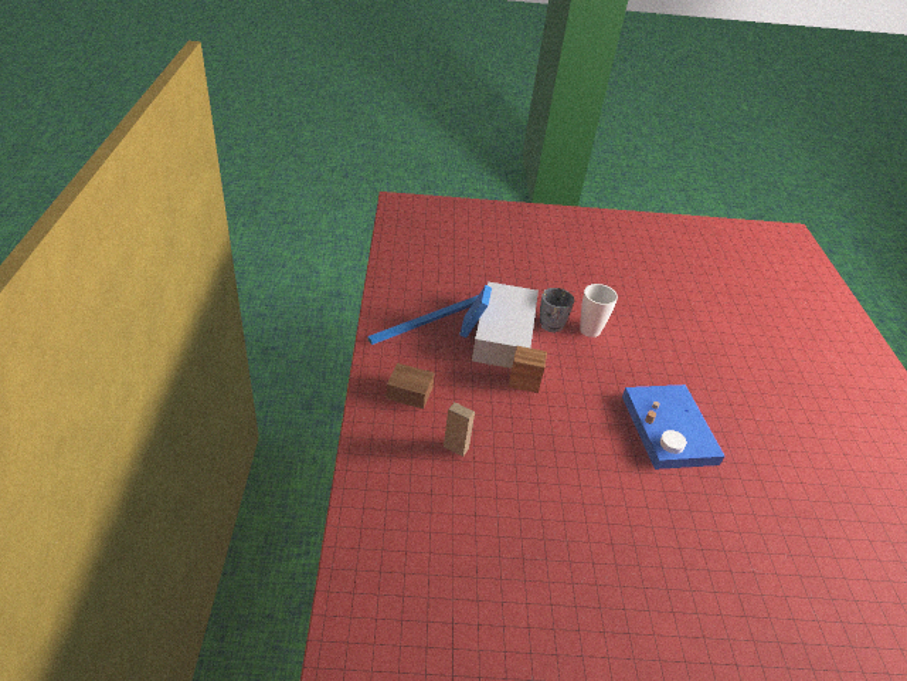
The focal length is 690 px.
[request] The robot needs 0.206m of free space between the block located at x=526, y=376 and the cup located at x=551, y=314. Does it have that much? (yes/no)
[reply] no
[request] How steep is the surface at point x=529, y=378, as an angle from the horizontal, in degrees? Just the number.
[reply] 90
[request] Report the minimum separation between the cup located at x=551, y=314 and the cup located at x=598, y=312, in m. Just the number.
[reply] 0.012
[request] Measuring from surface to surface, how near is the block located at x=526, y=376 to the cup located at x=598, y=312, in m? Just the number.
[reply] 0.116
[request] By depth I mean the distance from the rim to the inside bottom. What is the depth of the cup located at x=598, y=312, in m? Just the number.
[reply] 0.064
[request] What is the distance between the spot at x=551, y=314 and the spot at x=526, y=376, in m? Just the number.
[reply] 0.132
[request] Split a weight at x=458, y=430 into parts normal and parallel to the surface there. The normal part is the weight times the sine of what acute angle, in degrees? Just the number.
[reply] 0
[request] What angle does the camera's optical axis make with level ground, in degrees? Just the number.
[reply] 42
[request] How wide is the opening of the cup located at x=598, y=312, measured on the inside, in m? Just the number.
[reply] 0.045
